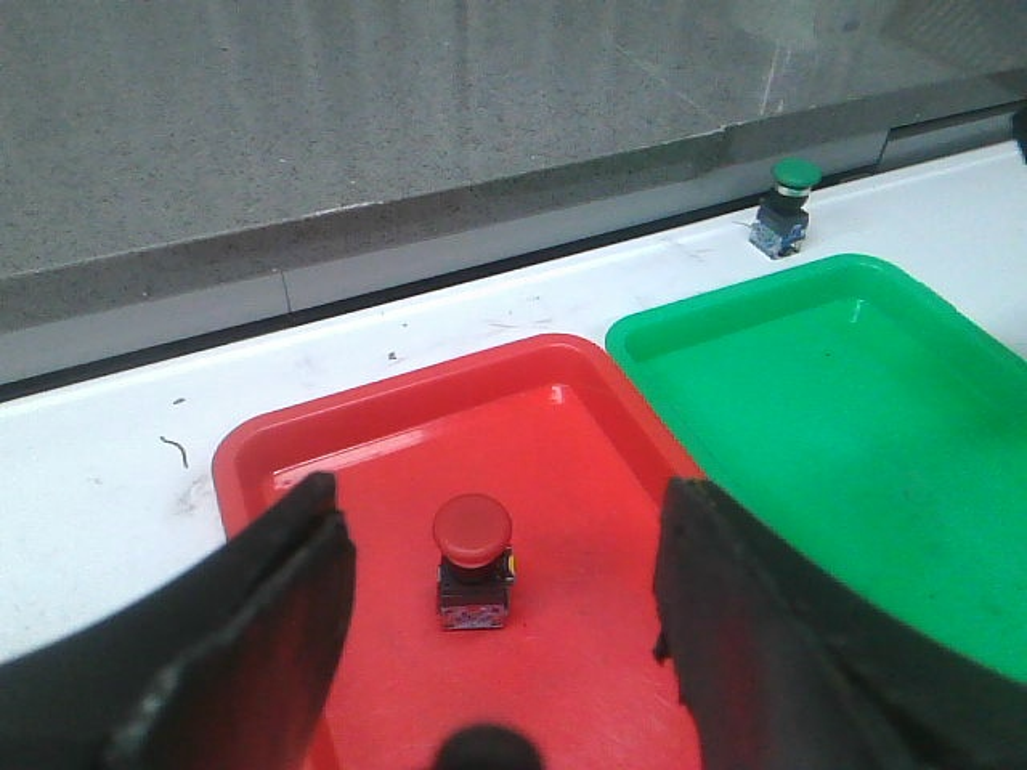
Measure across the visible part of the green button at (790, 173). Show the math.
Physical span ≈ 3.7 cm
Opposite edges: (774, 173), (820, 173)
Span in the image = 820 - 774 = 46 px
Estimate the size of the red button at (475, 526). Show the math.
Physical span ≈ 3.5 cm
Opposite edges: (446, 556), (498, 504)
Span in the image = √((498 - 446)² + (556 - 504)²) = 74 px
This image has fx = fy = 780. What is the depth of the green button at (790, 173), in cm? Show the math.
Distance = focal length × physical span / span in the image = 780 × 3.7 / 46 = 62.7 cm
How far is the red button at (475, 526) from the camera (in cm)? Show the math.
Distance = focal length × physical span / span in the image = 780 × 3.5 / 74 = 36.9 cm
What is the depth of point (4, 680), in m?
0.065
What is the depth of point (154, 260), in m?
0.514
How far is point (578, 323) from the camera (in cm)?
61.2
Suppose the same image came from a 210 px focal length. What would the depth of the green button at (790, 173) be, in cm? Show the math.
Distance = focal length × physical span / span in the image = 210 × 3.7 / 46 = 16.9 cm
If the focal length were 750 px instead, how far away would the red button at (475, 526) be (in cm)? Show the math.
Distance = focal length × physical span / span in the image = 750 × 3.5 / 74 = 35.5 cm
